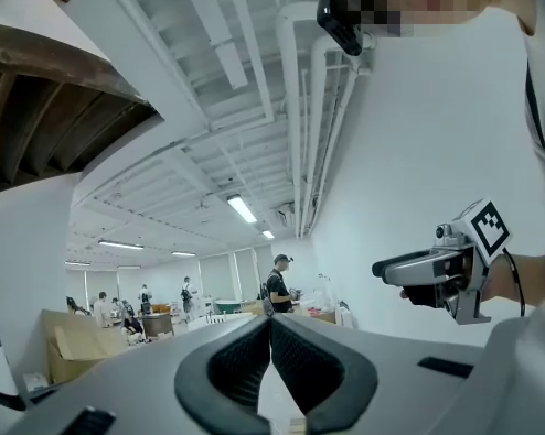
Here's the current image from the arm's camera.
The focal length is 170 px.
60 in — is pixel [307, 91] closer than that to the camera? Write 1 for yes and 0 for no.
1
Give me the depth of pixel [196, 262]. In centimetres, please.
488.0 cm.
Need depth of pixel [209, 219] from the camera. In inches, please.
136.2 in.
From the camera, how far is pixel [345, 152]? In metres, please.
1.644 m.
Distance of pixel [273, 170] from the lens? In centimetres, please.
231.2 cm.
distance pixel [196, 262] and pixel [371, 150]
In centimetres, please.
527.0 cm.
